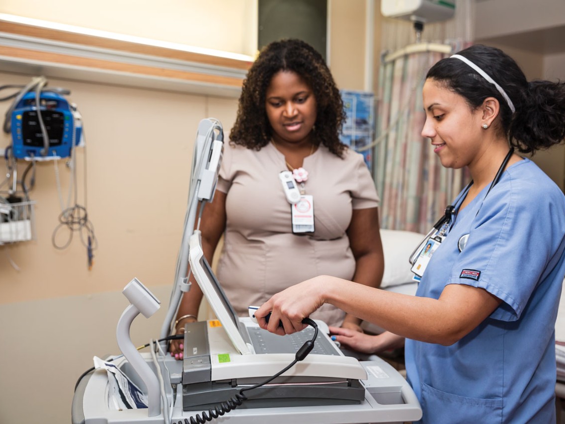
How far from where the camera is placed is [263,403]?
0.91 metres

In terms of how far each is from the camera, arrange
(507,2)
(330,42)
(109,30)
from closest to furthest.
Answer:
(109,30) < (330,42) < (507,2)

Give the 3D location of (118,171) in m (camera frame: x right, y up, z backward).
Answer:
(-0.75, 0.19, -2.37)

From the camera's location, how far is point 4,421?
2096 mm

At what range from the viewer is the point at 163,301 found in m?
2.52

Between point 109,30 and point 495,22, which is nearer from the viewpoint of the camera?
point 109,30

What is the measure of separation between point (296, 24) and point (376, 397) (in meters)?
2.21

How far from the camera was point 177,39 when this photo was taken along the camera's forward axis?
247cm

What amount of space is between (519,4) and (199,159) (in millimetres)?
3787

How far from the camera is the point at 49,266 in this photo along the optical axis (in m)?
2.21

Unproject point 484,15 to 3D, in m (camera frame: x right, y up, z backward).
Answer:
(1.66, 1.61, -4.18)

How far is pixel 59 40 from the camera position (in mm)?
1991

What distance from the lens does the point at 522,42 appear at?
444cm

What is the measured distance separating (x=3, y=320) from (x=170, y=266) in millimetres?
761

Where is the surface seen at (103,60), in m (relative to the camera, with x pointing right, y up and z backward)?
(-0.73, 0.61, -2.09)

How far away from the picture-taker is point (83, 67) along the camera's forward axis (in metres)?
2.04

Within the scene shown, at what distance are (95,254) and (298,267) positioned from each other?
122 centimetres

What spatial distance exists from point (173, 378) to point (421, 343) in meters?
0.52

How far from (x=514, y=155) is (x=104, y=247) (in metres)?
1.86

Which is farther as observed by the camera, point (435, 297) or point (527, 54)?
point (527, 54)

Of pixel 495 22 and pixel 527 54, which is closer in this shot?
pixel 495 22

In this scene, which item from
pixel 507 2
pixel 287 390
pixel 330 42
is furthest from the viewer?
pixel 507 2

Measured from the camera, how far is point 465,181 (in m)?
2.88
